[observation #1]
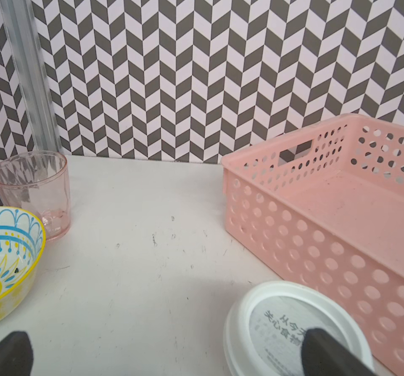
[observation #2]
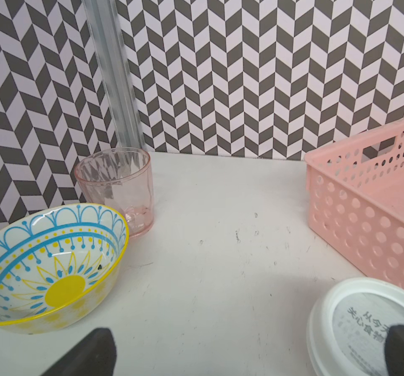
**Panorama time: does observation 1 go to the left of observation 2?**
no

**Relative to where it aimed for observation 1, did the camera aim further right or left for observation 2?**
left

